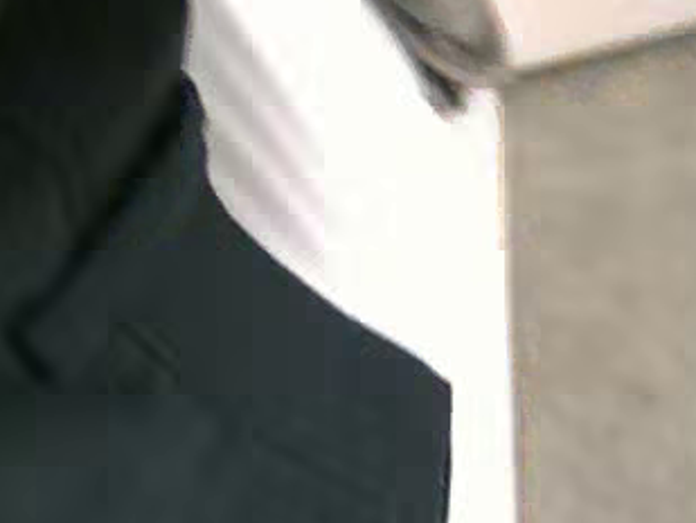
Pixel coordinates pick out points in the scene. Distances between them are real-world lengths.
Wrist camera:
range the spot at pixel x=552, y=510 to the spot at pixel x=622, y=431:
77 mm.
farther item, the spot at pixel x=483, y=170 vs the spot at pixel x=552, y=510:
The spot at pixel x=483, y=170.
depth at the spot at pixel x=325, y=231:
413 mm.
farther of the spot at pixel x=667, y=32 and the spot at pixel x=489, y=52:
The spot at pixel x=667, y=32.
the spot at pixel x=638, y=359 range from camera:
673 mm.
the spot at pixel x=667, y=32 / the spot at pixel x=325, y=231 distance:
551 mm.
the spot at pixel x=622, y=431 camera depth:
649 mm.
